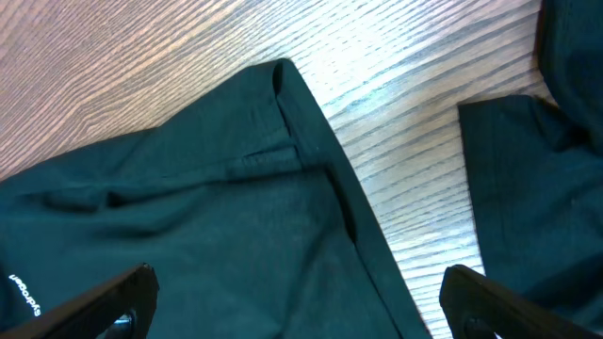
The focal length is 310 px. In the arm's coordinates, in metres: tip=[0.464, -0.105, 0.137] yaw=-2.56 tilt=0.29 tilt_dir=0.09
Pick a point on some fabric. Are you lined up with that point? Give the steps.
Fabric: pixel (217, 197)
Spot straight below the gripper: (348, 163)
Gap right in the picture ≈ -0.110 m
Gap up in the picture ≈ -0.039 m
Picture right, in the arm's axes = (cos(yaw), sin(yaw)) = (cos(-2.56), sin(-2.56)) = (-0.836, -0.549)
Picture up, in the arm's axes = (-sin(yaw), cos(yaw)) = (0.549, -0.836)
Move = gap right * picture right + gap up * picture up = -0.110 * (-0.836, -0.549) + (-0.039) * (0.549, -0.836) = (0.071, 0.093) m
Target = tip + move = (0.464, -0.105) + (0.071, 0.093) = (0.535, -0.012) m
Distance to move = sqrt(0.071^2 + 0.093^2) = 0.117 m
Lined up (within 0.02 m)? 0.117 >= 0.02, so no
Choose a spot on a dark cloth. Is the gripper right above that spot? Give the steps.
Dark cloth: pixel (532, 141)
Spot straight below the gripper: (348, 163)
Gap right in the picture ≈ 0.112 m
Gap up in the picture ≈ 0.025 m
Picture right, in the arm's axes = (cos(yaw), sin(yaw)) = (cos(-2.56), sin(-2.56)) = (-0.836, -0.549)
Picture up, in the arm's axes = (-sin(yaw), cos(yaw)) = (0.549, -0.836)
Move = gap right * picture right + gap up * picture up = 0.112 * (-0.836, -0.549) + 0.025 * (0.549, -0.836) = (-0.080, -0.082) m
Target = tip + move = (0.464, -0.105) + (-0.080, -0.082) = (0.384, -0.187) m
Distance to move = sqrt((-0.080)^2 + (-0.082)^2) = 0.115 m
Lined up (within 0.02 m)? 0.115 >= 0.02, so no
